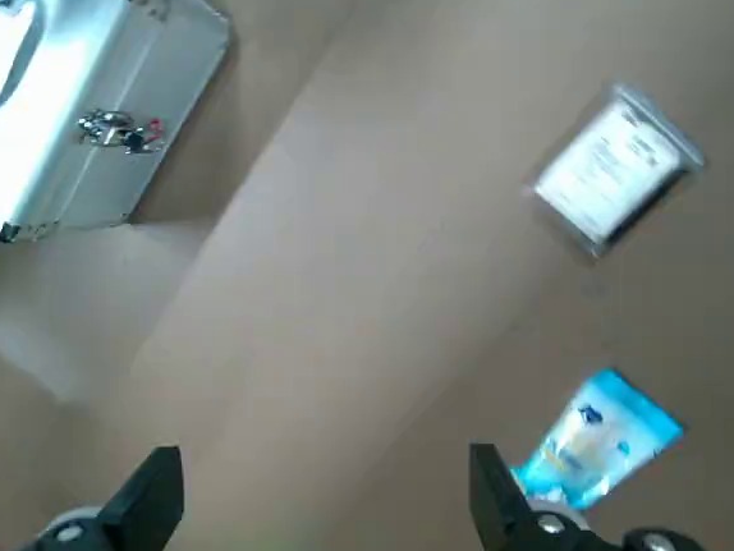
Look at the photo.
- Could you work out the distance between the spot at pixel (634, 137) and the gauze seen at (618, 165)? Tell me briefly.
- Around 1.0 inches.
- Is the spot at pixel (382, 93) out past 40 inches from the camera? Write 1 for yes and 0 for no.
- 0
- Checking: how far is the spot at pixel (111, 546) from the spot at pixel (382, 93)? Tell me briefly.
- The distance is about 17.1 inches.
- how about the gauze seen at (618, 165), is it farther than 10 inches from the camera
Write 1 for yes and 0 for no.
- 1
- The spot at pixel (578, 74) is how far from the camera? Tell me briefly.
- I'd say 16.7 inches.
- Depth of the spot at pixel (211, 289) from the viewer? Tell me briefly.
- Somewhere near 21.4 inches.
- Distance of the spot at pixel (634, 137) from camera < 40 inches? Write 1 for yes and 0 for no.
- 1
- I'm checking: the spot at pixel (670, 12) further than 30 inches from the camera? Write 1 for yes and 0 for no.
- 0
